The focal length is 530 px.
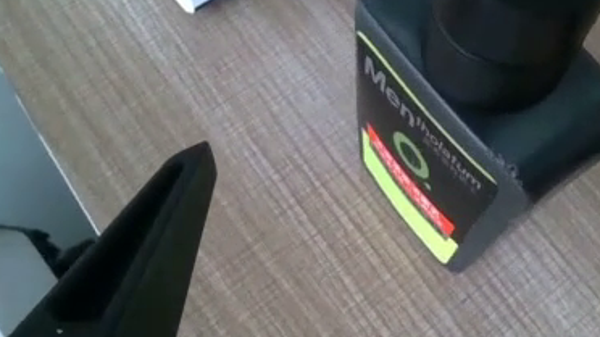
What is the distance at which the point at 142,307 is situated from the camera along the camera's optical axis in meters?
0.086

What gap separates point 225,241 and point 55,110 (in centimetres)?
9.1

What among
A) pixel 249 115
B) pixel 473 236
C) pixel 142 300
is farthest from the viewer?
pixel 249 115

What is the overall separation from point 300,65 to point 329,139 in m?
0.036

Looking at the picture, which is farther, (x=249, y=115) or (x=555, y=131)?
(x=249, y=115)

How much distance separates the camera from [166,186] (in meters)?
0.109

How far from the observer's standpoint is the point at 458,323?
183 mm

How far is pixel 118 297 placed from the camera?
0.268 ft

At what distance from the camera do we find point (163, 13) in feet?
0.795

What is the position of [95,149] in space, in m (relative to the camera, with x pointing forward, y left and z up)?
(0.221, 0.079, 0.007)

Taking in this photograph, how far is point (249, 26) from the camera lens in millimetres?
234

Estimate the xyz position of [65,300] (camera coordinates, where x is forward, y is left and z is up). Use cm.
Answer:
(8.2, 3.4, -2.0)

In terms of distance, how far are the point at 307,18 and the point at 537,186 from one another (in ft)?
0.486

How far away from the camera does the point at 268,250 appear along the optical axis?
0.198m

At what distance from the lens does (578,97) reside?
0.110 metres

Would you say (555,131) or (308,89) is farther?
(308,89)

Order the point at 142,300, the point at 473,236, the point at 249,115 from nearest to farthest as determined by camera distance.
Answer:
the point at 142,300, the point at 473,236, the point at 249,115

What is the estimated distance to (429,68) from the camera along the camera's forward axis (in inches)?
4.45

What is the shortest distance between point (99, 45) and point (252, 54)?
66 mm

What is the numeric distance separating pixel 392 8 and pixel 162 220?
0.068 metres

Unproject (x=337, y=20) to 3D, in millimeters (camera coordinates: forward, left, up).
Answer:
(230, -17, 64)

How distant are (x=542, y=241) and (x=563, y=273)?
0.047ft

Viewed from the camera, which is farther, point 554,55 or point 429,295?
point 429,295
